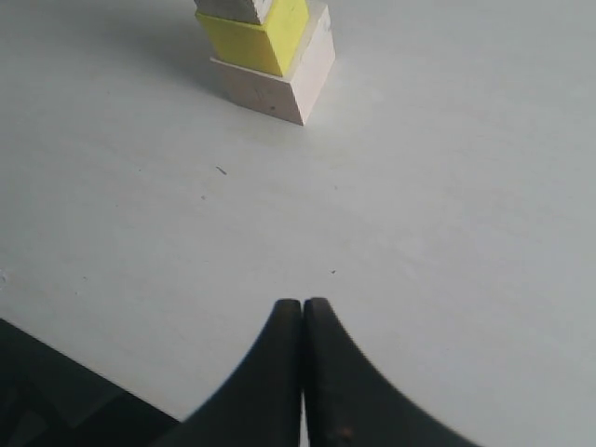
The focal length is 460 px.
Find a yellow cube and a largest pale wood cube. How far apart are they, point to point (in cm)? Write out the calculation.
Yellow cube: pixel (264, 47), depth ≈ 34.7 cm
Largest pale wood cube: pixel (289, 97), depth ≈ 40.4 cm
Offset in the image plane ≈ 3.0 cm
Depth offset = 40.4 − 34.7 = 5.7 cm
Distance = √(offset in the image plane² + depth offset²) = √(3.0² + 5.7²) = 6.4 cm
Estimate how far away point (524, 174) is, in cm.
40.0
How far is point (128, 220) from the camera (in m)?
0.46
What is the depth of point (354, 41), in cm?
46.9
